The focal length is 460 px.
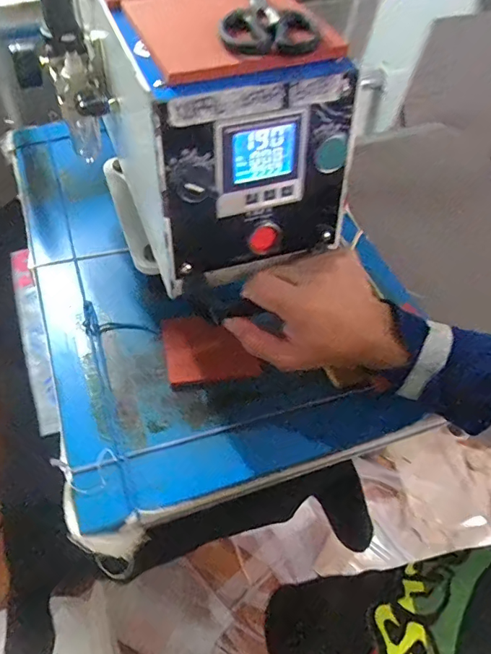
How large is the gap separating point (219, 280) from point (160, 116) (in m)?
0.14

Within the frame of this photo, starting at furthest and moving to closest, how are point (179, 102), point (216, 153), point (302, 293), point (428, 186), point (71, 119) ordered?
point (428, 186) > point (71, 119) > point (302, 293) > point (216, 153) > point (179, 102)

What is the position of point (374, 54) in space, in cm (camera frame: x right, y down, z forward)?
(26.7, -58.0, 100.4)

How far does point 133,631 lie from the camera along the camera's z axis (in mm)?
1160

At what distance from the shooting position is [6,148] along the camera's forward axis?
0.66 metres

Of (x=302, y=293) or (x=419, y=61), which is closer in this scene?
(x=302, y=293)

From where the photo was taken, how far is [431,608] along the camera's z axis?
0.28 m

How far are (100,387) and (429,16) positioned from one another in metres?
0.84

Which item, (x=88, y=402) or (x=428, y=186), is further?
(x=428, y=186)

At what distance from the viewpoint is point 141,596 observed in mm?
1202

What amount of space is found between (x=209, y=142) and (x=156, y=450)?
0.27 metres

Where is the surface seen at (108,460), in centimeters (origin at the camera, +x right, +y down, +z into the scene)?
(-12.3, 11.8, 40.0)

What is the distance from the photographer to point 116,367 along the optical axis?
1.509 feet

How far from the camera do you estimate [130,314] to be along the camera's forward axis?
0.50 metres

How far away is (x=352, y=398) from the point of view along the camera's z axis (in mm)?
470

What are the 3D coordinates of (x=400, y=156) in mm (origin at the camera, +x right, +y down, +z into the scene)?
(316, -358, 1001)

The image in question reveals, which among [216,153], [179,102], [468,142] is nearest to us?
[179,102]

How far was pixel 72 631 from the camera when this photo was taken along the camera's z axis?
886 millimetres

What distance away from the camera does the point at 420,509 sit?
58.98 inches

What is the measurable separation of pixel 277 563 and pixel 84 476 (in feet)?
3.43

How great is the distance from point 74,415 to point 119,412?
0.04 meters

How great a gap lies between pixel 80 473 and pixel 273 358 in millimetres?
195

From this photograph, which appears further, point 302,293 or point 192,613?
point 192,613
